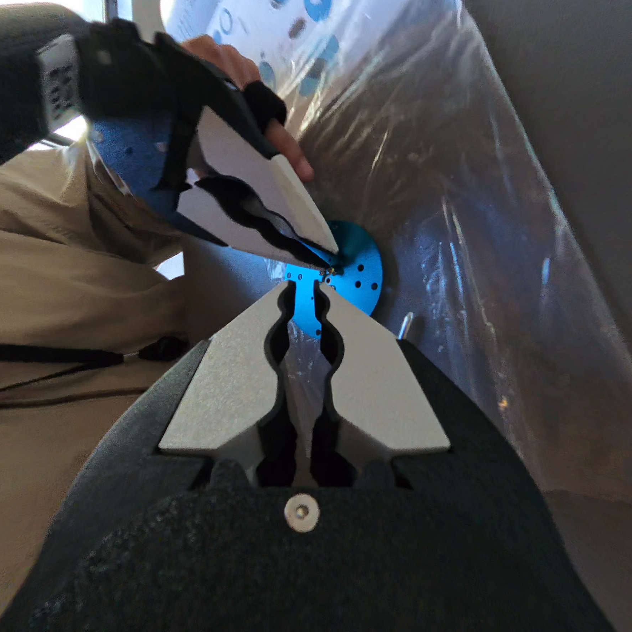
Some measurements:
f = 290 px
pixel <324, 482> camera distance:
19.4 cm
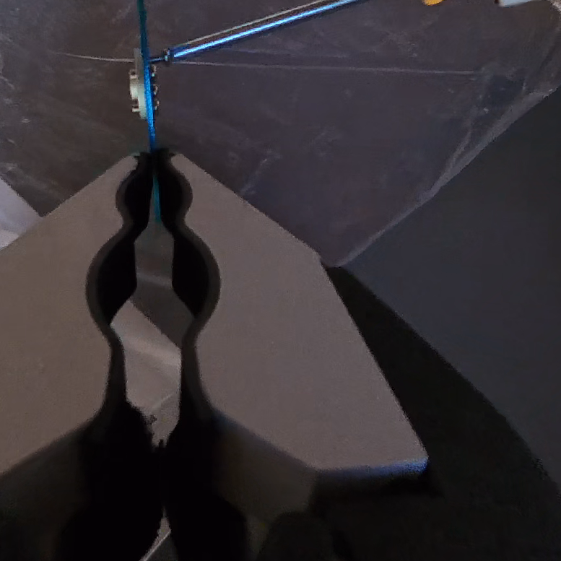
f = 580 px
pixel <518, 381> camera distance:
19.4 cm
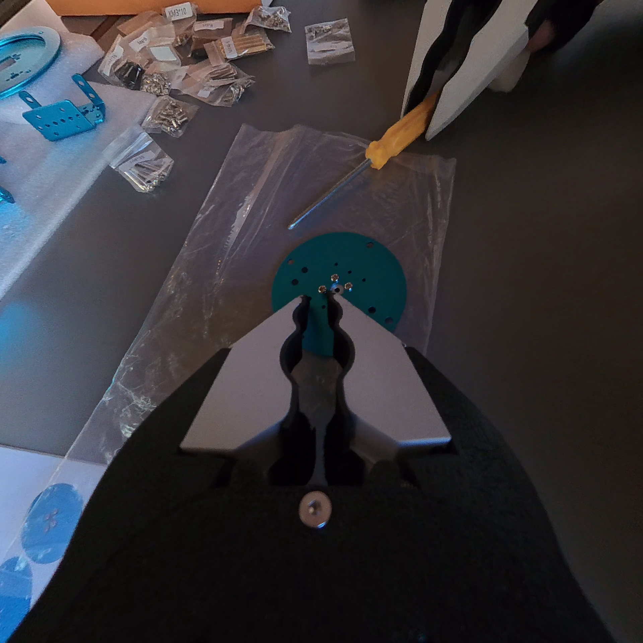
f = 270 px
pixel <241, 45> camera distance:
25.2 cm
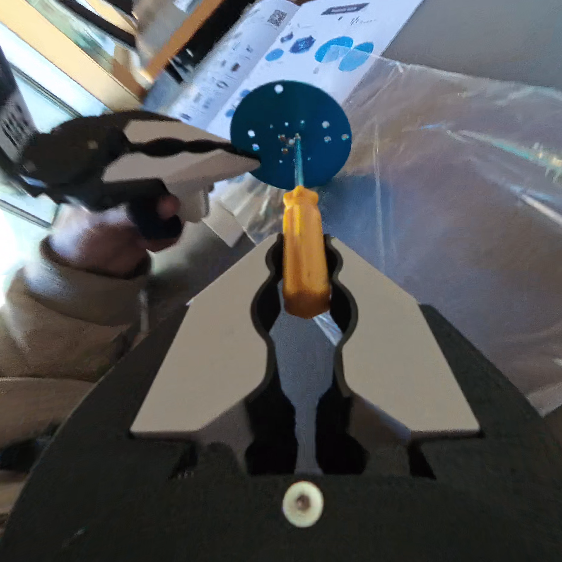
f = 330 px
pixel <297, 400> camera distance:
18.1 cm
